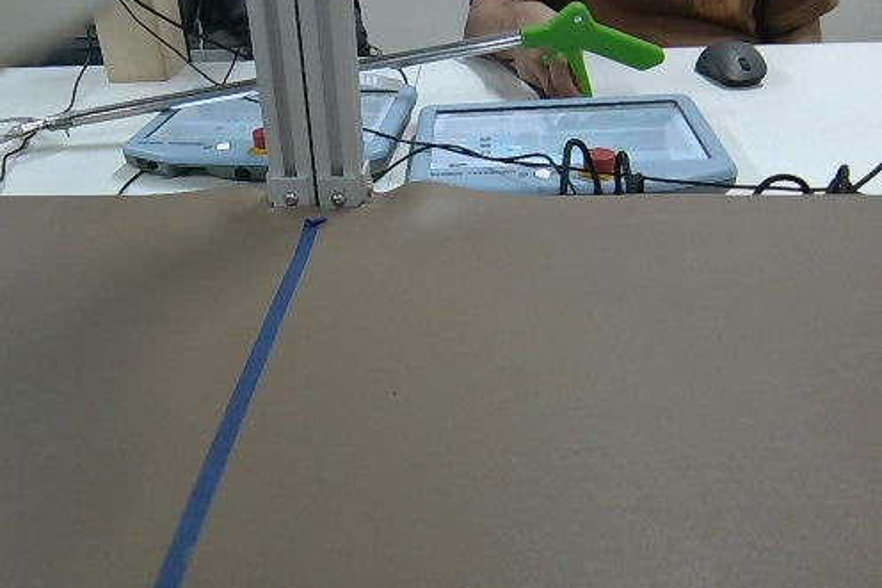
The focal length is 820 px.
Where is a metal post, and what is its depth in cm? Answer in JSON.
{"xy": [299, 9], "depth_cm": 49.4}
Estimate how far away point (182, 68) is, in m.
1.26
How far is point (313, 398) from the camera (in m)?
0.39
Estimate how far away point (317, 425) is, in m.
0.38
